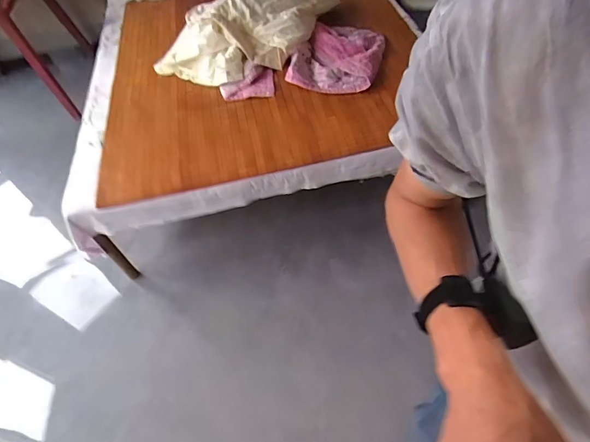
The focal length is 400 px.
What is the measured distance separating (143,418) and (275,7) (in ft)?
5.760

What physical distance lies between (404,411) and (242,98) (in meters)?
1.333

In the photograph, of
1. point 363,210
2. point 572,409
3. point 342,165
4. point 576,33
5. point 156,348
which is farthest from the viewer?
point 363,210

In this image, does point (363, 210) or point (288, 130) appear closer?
point (288, 130)

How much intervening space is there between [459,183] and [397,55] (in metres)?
1.482

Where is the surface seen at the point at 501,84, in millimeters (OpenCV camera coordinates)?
(121, -80, 232)

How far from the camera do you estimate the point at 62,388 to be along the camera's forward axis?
1506 mm

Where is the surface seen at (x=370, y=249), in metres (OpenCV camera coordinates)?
(0.317, 0.121, 1.671)

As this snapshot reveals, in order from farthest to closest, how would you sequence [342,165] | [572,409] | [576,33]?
[342,165]
[572,409]
[576,33]

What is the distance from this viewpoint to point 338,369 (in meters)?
1.497

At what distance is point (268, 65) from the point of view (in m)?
1.718

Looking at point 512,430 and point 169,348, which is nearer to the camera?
point 512,430

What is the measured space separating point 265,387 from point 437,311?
128.0cm

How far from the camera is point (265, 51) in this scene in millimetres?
1683

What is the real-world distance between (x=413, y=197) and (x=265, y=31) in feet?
4.849

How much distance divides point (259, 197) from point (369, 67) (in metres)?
0.696

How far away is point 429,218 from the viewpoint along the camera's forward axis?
0.435m

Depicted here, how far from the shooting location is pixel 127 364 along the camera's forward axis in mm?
1567

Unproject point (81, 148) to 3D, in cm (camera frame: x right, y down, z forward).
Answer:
(-85.7, -29.2, 158.4)

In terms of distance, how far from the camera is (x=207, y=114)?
165.7 cm

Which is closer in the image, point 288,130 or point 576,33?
point 576,33

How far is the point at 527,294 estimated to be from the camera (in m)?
0.302

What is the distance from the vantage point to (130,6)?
2.267 m
